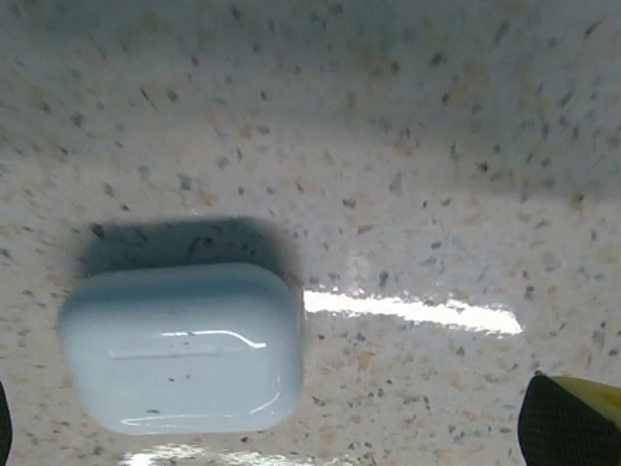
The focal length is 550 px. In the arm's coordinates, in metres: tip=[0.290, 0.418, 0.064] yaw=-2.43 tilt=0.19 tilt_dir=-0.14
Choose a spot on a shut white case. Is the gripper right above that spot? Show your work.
Shut white case: at (182, 346)
Where the gripper would land: (280, 306)
Gap right in the image: about -0.022 m
Gap up in the image: about -0.009 m
Image right, in the arm's axes = (cos(yaw), sin(yaw)) = (cos(-2.43), sin(-2.43)) = (-0.757, -0.653)
Image up, in the arm's axes = (-sin(yaw), cos(yaw)) = (0.653, -0.757)
Move = gap right * image right + gap up * image up = -0.022 * (-0.757, -0.653) + (-0.009) * (0.653, -0.757) = (0.011, 0.021) m
Goal = tip + move = (0.290, 0.418) + (0.011, 0.021) = (0.301, 0.439) m
Distance to move = sqrt(0.011^2 + 0.021^2) = 0.024 m
Lined up (within 0.02 m)? 0.024 >= 0.02, so no
